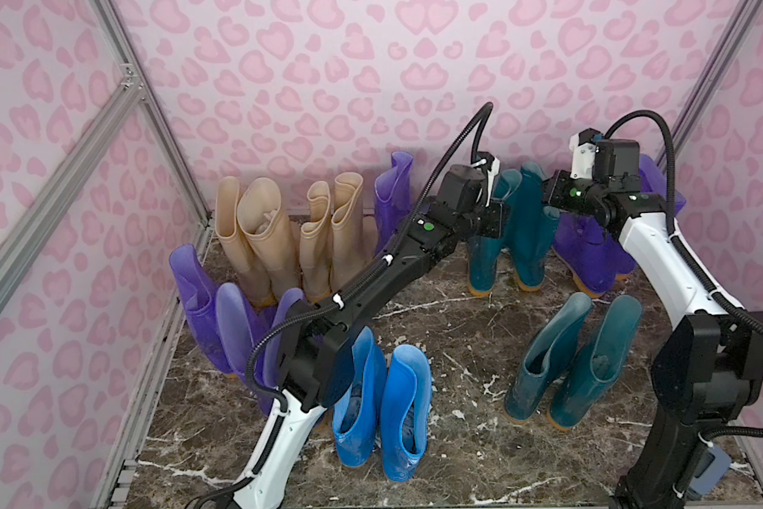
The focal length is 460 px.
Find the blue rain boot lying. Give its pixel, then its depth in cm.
(405, 386), 65.6 cm
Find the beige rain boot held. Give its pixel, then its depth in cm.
(316, 234), 84.7 cm
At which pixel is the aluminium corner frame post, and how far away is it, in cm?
(132, 87), 91.9 cm
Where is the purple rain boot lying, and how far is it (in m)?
(392, 188), 0.899 m
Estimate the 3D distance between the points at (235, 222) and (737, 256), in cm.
100.6
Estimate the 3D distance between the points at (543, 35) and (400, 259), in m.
0.607
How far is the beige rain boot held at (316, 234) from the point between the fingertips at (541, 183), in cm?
45.4
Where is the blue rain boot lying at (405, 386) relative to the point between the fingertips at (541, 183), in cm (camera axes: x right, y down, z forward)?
-27.7, 32.8, -25.7
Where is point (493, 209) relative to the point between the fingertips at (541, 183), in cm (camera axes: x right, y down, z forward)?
-12.2, 6.2, -12.0
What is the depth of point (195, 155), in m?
1.129
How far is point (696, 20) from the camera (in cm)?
88.9
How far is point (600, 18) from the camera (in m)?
0.898
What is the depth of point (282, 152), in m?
1.129
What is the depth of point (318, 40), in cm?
93.0
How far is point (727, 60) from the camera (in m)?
0.917
